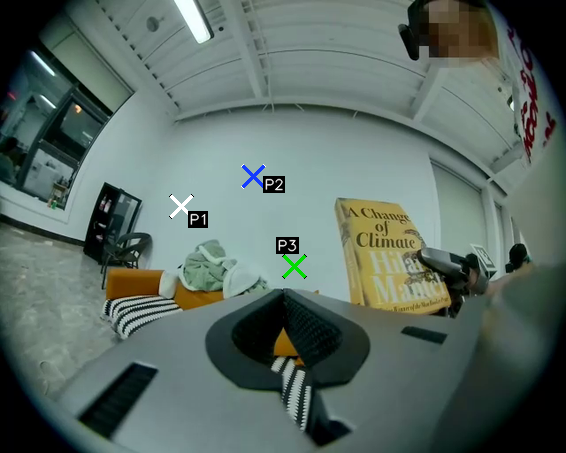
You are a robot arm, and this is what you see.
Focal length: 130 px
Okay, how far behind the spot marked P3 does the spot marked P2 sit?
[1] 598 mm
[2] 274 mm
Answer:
2
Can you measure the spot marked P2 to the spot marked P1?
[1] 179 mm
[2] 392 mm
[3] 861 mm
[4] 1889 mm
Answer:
3
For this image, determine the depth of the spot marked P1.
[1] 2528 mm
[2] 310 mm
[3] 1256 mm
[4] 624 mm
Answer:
3
